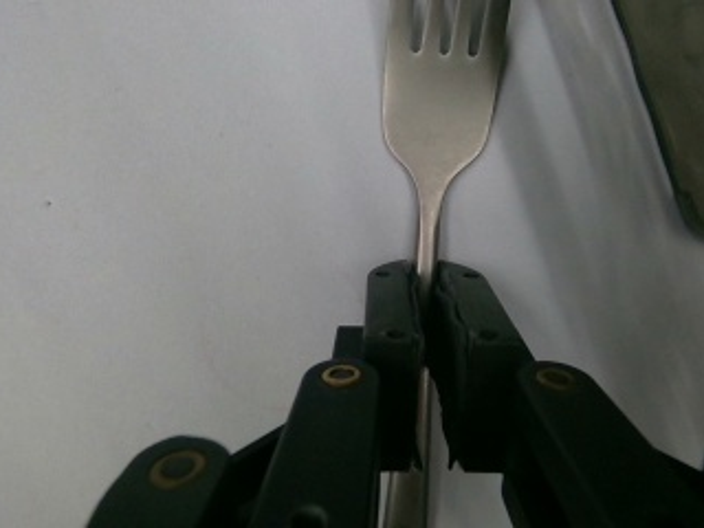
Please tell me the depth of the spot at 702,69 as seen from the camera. 7.7cm
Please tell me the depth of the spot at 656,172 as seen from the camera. 10.1cm
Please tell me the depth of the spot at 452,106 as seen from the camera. 10.0cm
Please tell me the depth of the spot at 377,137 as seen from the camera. 10.2cm
